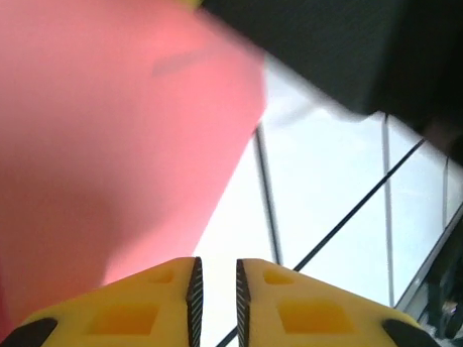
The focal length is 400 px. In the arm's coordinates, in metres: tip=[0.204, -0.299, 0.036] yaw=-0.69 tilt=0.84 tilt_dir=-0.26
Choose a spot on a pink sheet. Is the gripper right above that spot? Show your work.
Pink sheet: pixel (96, 118)
Going straight down, the gripper lands at: (150, 241)
Gap right in the picture: about -0.014 m
Gap up in the picture: about 0.036 m
Picture right, in the arm's axes = (cos(yaw), sin(yaw)) = (cos(-0.69), sin(-0.69)) = (0.771, -0.637)
Picture up, in the arm's axes = (-sin(yaw), cos(yaw)) = (0.637, 0.771)
Move = gap right * picture right + gap up * picture up = -0.014 * (0.771, -0.637) + 0.036 * (0.637, 0.771) = (0.012, 0.037) m
Goal = tip + move = (0.204, -0.299) + (0.012, 0.037) = (0.216, -0.262) m
Distance to move = sqrt(0.012^2 + 0.037^2) = 0.039 m
Lined up (within 0.02 m)? 0.039 >= 0.02, so no
